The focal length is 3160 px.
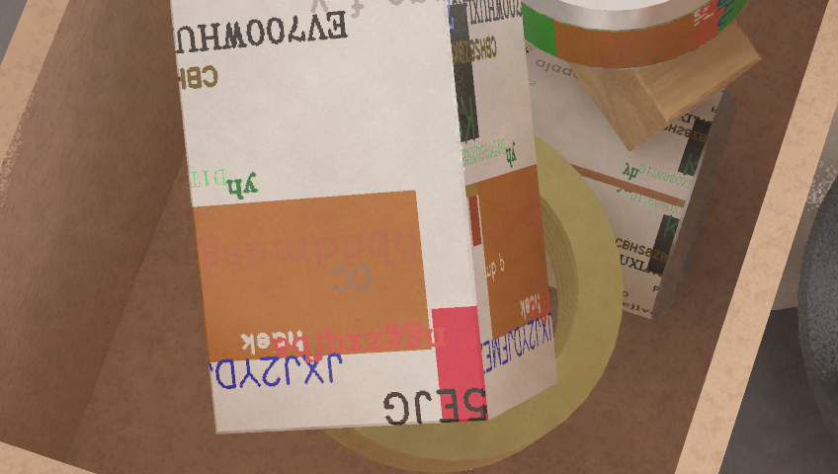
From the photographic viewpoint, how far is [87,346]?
954 mm

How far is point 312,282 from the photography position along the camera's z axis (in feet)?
2.654

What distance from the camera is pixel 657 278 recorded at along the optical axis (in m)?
0.939

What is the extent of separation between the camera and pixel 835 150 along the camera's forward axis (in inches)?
39.95

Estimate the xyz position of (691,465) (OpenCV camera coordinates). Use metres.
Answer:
(0.065, 0.055, 0.754)

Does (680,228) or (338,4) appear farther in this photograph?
(680,228)

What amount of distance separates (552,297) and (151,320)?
12.6 centimetres

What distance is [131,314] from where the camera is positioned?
993mm

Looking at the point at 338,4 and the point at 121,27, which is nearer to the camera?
the point at 338,4

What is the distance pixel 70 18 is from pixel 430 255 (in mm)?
109

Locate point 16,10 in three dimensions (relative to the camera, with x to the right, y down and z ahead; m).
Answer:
(-0.131, -0.074, 1.031)

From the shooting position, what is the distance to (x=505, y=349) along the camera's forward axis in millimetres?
815

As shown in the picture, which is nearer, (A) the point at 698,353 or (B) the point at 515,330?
(B) the point at 515,330

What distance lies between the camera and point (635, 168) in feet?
3.055

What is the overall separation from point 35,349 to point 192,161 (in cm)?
9.7

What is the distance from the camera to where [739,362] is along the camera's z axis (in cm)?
76.2

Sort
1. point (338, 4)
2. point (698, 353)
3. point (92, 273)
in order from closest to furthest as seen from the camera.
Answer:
point (338, 4) → point (92, 273) → point (698, 353)

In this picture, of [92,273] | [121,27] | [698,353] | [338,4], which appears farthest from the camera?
[698,353]

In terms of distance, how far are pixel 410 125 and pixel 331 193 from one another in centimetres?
2.8

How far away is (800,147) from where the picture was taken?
78.0cm

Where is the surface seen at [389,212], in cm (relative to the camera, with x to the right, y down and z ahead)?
(-0.7, -0.6, 80.0)

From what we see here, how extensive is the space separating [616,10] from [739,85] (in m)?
0.165
